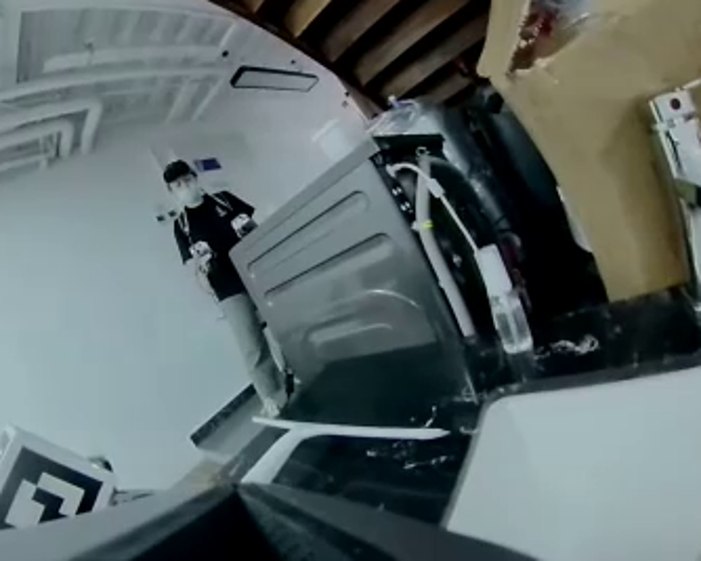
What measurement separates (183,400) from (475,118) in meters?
2.698

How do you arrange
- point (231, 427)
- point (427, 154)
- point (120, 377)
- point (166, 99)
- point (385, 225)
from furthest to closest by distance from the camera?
point (166, 99), point (231, 427), point (120, 377), point (427, 154), point (385, 225)

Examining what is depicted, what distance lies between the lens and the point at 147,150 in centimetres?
213.1

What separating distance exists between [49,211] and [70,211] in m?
0.142

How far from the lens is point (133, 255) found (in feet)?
5.868

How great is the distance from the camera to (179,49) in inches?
68.41

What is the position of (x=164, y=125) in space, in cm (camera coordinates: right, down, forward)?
(-149.0, -142.5, 232.9)

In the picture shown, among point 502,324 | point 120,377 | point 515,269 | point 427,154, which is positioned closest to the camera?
point 502,324

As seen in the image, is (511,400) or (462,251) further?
(462,251)

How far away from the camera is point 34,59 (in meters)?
1.075

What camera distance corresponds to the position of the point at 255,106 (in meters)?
3.253

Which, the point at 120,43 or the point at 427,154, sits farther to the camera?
the point at 120,43

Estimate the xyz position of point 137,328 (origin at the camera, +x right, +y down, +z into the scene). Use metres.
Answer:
(-1.316, 0.284, 1.661)

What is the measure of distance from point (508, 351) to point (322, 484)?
23.4 centimetres

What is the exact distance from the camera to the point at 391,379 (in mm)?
408

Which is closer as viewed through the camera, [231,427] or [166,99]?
[231,427]

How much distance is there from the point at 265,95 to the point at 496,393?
4010 mm

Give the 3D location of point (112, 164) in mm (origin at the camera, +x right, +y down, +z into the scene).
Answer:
(-1668, -941, 1859)

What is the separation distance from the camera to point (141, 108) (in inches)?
84.46

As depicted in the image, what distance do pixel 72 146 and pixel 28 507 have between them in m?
2.606

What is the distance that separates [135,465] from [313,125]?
406.3 centimetres

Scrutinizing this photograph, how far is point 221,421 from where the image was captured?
191.7 cm

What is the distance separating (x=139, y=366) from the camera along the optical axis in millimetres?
1600
